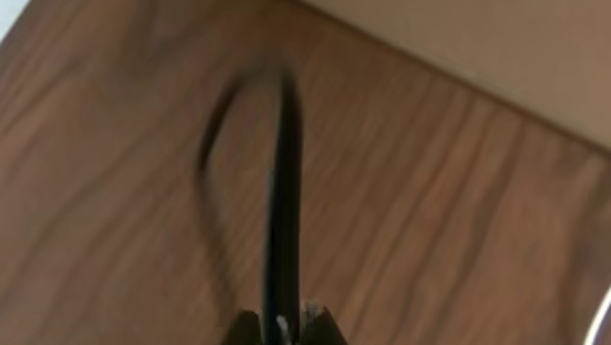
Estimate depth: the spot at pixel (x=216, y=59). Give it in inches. Depth: 13.3 inches.
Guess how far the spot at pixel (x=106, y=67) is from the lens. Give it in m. Roughly 0.354 meters from the viewpoint.
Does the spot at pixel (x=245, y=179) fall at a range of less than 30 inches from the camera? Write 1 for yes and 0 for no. 1
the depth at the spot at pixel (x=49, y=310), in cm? It's roughly 32.9 centimeters from the lens.
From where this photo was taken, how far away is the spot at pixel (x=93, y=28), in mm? Estimated at 363 millimeters.
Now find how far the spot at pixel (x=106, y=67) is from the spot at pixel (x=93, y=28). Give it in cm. I get 2.8 centimeters.
